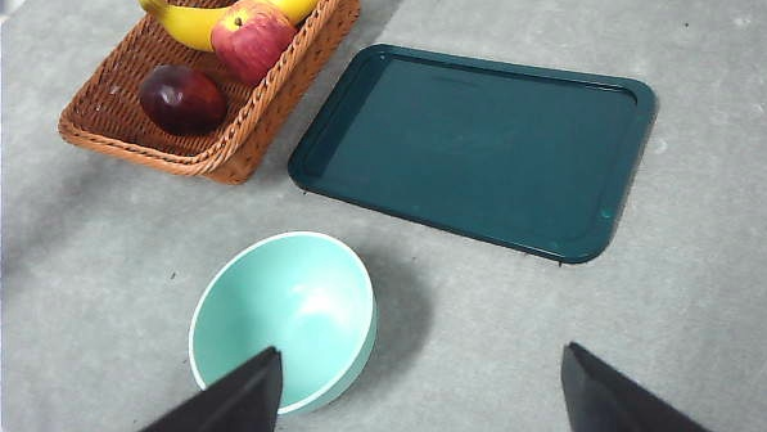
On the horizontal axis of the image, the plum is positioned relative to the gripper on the left.
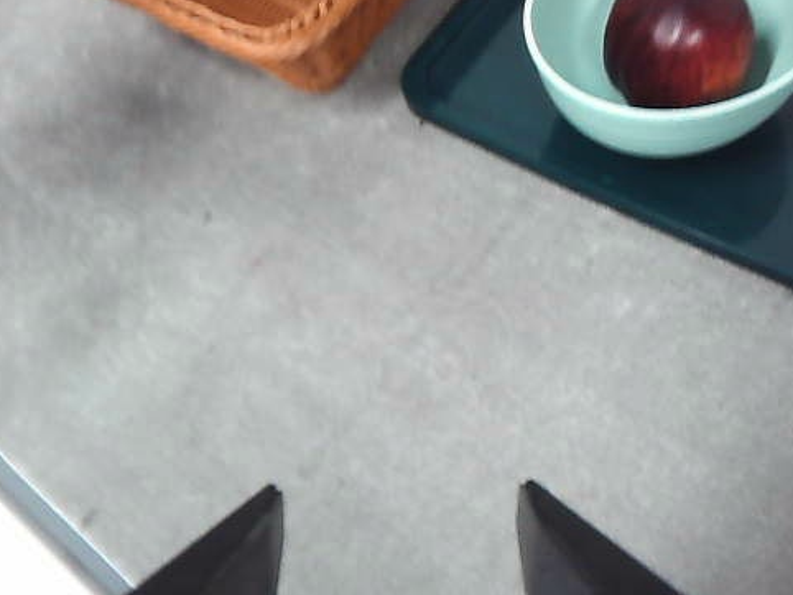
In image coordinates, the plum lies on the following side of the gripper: right.
